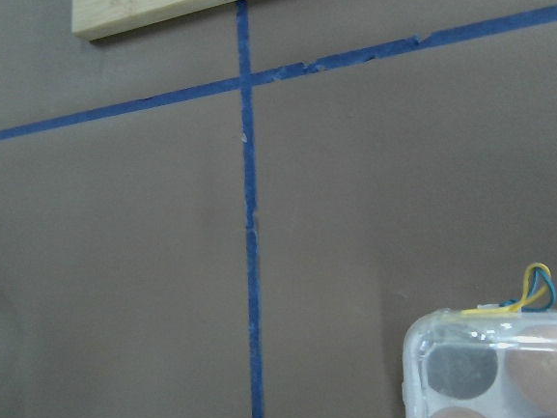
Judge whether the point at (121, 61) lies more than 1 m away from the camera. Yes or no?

No.

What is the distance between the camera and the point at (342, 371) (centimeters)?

30.6 cm.

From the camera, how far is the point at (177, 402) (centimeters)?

35.3 cm.

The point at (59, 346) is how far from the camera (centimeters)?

40.6 cm.

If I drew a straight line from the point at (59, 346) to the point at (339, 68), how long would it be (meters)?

0.341 m.

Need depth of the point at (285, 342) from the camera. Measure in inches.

12.7 in.

